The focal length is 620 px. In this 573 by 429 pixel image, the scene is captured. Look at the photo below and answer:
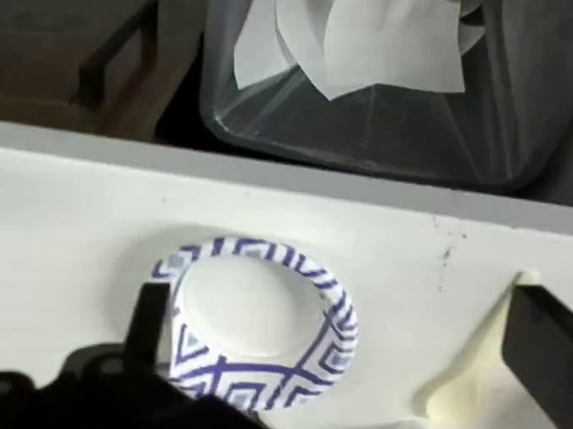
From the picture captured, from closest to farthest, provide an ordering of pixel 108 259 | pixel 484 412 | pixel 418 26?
pixel 108 259, pixel 484 412, pixel 418 26

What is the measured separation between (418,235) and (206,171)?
141 millimetres

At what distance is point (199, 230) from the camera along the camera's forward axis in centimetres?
41.3

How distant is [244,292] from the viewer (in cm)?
43.4

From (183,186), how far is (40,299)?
6.25 inches

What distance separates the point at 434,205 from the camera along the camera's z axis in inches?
15.87

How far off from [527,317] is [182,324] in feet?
1.05

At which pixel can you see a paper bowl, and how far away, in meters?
(257,305), 0.440 meters

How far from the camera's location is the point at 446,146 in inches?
31.26

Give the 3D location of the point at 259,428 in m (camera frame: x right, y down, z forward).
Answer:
(-0.004, 0.031, 0.089)

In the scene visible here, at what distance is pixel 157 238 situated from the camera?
419mm

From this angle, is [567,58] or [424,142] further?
[424,142]

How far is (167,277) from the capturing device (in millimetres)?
426

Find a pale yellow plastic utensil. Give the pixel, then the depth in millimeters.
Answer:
(457, 394), 473 millimeters

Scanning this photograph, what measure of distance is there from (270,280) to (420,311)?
4.14 inches

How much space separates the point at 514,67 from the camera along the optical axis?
770 mm

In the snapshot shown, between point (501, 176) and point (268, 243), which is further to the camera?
point (501, 176)

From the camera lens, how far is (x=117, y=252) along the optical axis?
42.8 centimetres

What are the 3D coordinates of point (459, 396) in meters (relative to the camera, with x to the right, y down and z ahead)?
(0.128, 0.136, 0.474)
